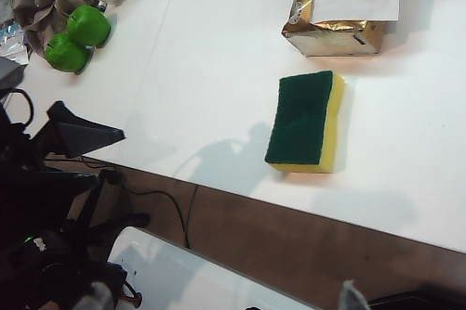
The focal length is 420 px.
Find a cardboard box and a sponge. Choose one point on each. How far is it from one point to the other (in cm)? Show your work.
Cardboard box: pixel (343, 37), depth ~ 42.7 cm
Sponge: pixel (302, 144), depth ~ 43.1 cm
Gap in the image plane ~ 11.6 cm
Depth gap = 43.1 - 42.7 = 0.4 cm
Distance = sqrt(gap in the image plane**2 + depth gap**2) = sqrt(11.6**2 + 0.4**2) = 11.6 cm
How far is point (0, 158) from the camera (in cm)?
38.7
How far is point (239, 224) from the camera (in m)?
1.564
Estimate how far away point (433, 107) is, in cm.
38.5
